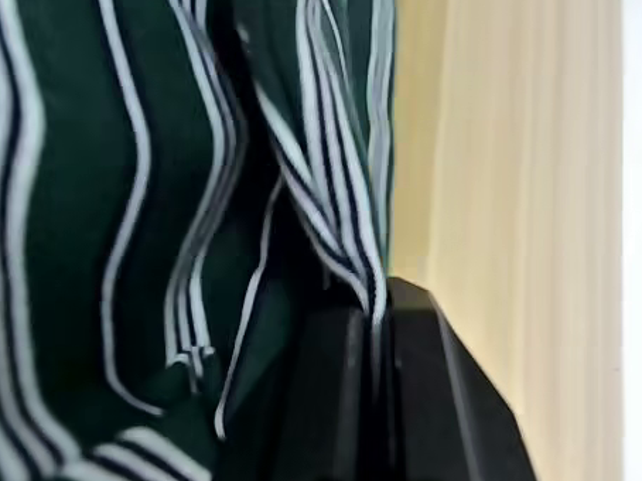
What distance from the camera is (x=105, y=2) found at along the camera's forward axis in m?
0.10

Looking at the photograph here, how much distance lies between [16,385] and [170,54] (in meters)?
0.08

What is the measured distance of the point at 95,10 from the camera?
0.309ft

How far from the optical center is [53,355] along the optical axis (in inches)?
3.65

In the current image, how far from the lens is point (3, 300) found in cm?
8.8

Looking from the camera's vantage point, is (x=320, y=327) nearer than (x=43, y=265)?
Yes

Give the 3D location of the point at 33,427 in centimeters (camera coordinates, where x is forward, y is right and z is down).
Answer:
(9.1, -6.0, 3.9)

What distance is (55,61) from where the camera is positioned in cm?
9.0

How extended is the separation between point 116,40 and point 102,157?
2.5 cm

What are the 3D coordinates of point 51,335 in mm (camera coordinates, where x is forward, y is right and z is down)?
(92, -57, 20)

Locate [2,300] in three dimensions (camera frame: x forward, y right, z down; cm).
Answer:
(8.8, -6.4, 1.2)

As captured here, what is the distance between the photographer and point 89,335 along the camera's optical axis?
0.316 feet

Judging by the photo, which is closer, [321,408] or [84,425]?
[321,408]

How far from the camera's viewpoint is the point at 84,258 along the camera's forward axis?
0.312ft

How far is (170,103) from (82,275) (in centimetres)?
4.3

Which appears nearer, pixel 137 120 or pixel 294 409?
pixel 294 409

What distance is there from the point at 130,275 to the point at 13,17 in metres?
0.06

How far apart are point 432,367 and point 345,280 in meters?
0.02

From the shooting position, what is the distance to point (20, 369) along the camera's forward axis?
90mm

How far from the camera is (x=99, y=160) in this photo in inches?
3.71
